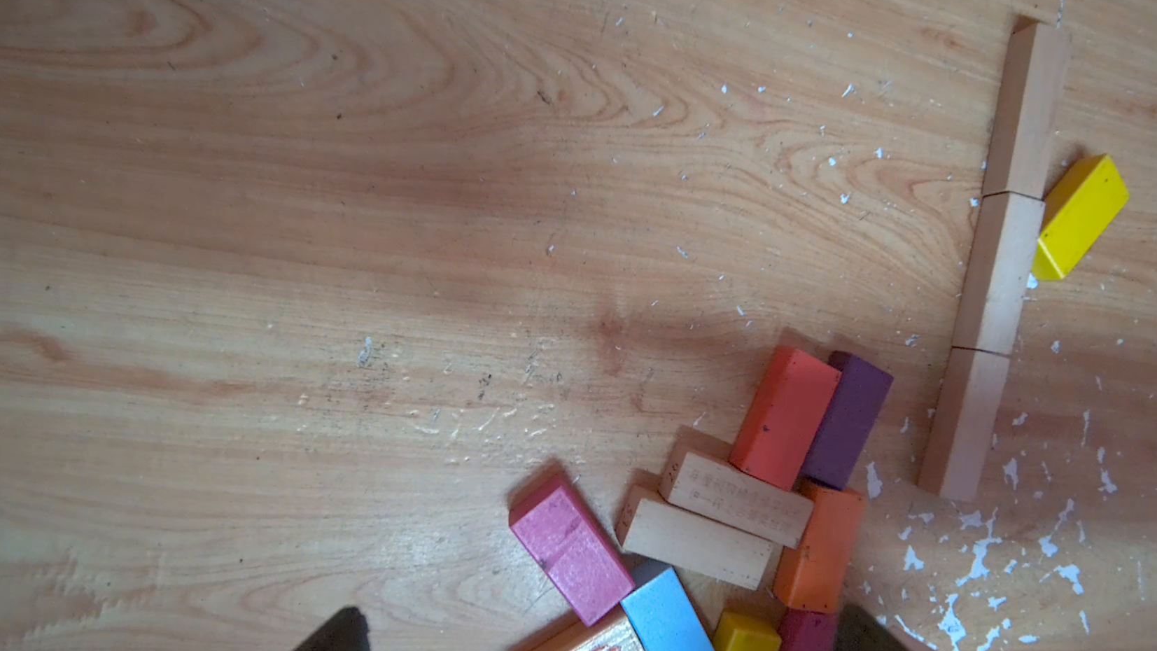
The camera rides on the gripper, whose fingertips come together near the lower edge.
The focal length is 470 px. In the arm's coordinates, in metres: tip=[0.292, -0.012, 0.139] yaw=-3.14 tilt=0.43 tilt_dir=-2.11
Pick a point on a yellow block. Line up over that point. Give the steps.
Yellow block: at (1080, 216)
Going straight down, the gripper lands at: (537, 452)
Gap right in the picture ≈ 0.288 m
Gap up in the picture ≈ 0.107 m
Picture right, in the arm's axes = (cos(yaw), sin(yaw)) = (cos(-3.14), sin(-3.14)) = (-1.000, -0.002)
Picture up, in the arm's axes = (-sin(yaw), cos(yaw)) = (0.002, -1.000)
Move = gap right * picture right + gap up * picture up = 0.288 * (-1.000, -0.002) + 0.107 * (0.002, -1.000) = (-0.288, -0.108) m
New position = tip + move = (0.292, -0.012) + (-0.288, -0.108) = (0.004, -0.120) m
Distance to move = sqrt((-0.288)^2 + (-0.108)^2) = 0.308 m
Lined up to begin with (within 0.02 m)? 0.308 >= 0.02, so no
